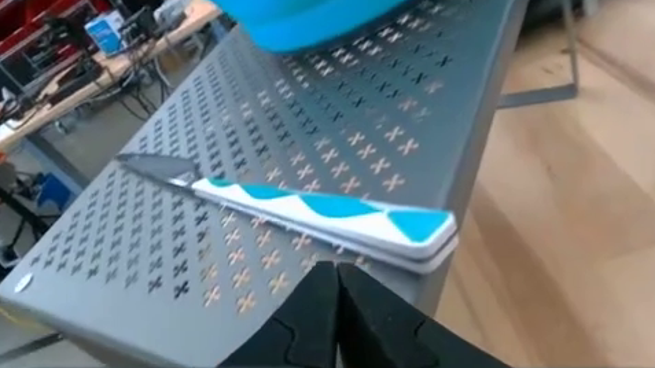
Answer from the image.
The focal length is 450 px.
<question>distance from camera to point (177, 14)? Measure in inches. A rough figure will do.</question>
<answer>roughly 68 inches</answer>
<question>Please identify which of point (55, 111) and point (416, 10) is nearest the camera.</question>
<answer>point (416, 10)</answer>
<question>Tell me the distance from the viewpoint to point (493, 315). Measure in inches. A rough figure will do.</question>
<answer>roughly 10 inches</answer>
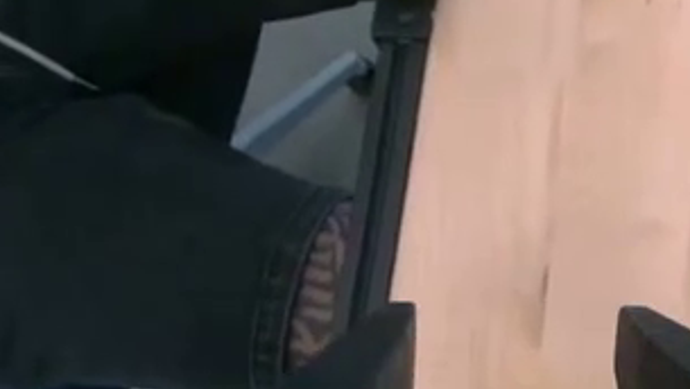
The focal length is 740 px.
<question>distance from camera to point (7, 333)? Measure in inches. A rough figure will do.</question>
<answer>roughly 21 inches</answer>
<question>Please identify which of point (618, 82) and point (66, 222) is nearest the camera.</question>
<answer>point (618, 82)</answer>
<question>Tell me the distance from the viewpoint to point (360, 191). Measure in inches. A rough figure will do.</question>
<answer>roughly 11 inches</answer>
